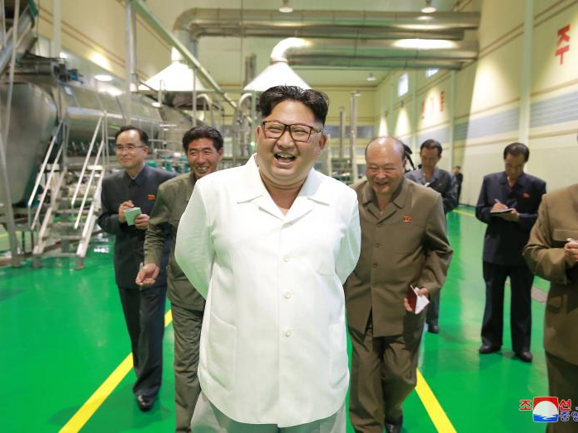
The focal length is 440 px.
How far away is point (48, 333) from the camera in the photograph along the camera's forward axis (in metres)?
4.78

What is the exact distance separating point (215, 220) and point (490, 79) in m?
17.8

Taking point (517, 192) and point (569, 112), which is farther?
point (569, 112)

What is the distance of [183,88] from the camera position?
12.2m

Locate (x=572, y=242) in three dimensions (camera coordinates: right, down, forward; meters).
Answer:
(1.32, 0.12, 2.04)

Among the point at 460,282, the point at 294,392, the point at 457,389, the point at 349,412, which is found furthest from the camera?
the point at 460,282

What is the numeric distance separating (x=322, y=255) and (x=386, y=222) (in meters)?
1.38

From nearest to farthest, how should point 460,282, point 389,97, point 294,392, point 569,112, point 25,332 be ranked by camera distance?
1. point 294,392
2. point 25,332
3. point 460,282
4. point 569,112
5. point 389,97

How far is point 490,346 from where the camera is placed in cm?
439

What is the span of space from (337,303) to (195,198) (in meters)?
0.66

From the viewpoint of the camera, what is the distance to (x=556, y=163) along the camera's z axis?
40.1 feet

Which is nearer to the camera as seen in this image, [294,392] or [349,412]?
[294,392]

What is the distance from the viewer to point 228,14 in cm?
1656

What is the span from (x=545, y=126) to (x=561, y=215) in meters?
12.7

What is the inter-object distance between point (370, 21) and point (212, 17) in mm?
5982

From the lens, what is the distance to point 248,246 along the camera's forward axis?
1.49 m

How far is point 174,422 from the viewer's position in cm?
317

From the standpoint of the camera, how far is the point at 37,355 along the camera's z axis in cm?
424

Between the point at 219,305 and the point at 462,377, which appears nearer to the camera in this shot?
the point at 219,305

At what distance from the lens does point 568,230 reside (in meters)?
2.20

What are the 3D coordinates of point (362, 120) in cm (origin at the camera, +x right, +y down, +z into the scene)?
(607, -794, 3614)

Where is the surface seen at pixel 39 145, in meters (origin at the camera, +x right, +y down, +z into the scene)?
(-4.86, -1.38, 8.51)

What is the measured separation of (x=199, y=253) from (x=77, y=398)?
8.36 ft
